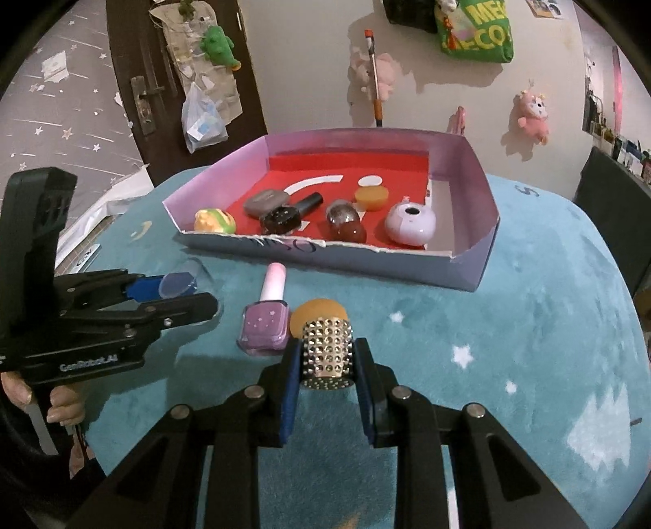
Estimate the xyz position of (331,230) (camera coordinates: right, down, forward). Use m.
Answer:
(0.005, -0.048, 0.227)

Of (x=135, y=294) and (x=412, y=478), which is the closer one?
(x=412, y=478)

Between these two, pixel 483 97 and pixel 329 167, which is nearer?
pixel 329 167

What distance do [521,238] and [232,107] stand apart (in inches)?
50.73

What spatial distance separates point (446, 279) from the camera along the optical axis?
0.169m

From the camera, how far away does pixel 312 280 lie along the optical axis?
0.671 feet

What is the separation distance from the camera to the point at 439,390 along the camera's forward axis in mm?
127

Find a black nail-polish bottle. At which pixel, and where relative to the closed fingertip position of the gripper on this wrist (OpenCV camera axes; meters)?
(291, 213), offset (-0.036, -0.105, 0.113)

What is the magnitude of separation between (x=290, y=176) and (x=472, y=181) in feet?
0.872

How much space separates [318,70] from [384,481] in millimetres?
1421

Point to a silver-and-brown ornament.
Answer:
(346, 224)

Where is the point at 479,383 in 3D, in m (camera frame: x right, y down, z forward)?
(0.094, 0.062, 0.123)

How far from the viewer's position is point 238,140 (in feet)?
3.589

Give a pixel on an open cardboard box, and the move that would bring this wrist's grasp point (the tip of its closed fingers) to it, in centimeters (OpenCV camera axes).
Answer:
[476,260], offset (10.1, -5.1, 1.7)

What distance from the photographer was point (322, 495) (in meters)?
0.096

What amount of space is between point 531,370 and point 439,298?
91mm

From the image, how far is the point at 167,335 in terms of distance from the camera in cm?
18.6

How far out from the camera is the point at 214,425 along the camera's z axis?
0.201ft

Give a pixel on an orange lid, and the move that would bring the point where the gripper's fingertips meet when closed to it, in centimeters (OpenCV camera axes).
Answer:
(371, 197), offset (4.7, -12.7, 12.2)

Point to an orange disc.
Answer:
[318, 312]

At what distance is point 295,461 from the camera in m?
0.111

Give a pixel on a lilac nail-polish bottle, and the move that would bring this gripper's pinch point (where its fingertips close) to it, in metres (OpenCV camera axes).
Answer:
[265, 325], offset (-0.041, -0.008, 0.028)

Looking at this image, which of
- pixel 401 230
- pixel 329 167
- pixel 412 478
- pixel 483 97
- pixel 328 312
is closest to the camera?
pixel 412 478
